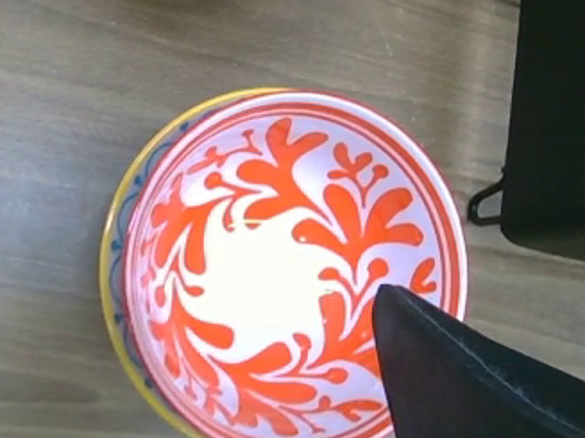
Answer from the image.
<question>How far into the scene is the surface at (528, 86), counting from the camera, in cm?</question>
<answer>roughly 30.9 cm</answer>
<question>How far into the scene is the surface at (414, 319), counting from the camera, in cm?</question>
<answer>roughly 12.7 cm</answer>
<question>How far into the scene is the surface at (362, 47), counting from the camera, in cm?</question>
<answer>roughly 32.4 cm</answer>
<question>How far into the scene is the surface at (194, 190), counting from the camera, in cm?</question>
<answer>roughly 23.7 cm</answer>
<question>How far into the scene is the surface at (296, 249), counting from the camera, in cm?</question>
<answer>roughly 26.4 cm</answer>
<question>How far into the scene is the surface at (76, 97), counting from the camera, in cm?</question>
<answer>roughly 27.7 cm</answer>
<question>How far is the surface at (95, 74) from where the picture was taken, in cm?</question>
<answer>roughly 28.0 cm</answer>
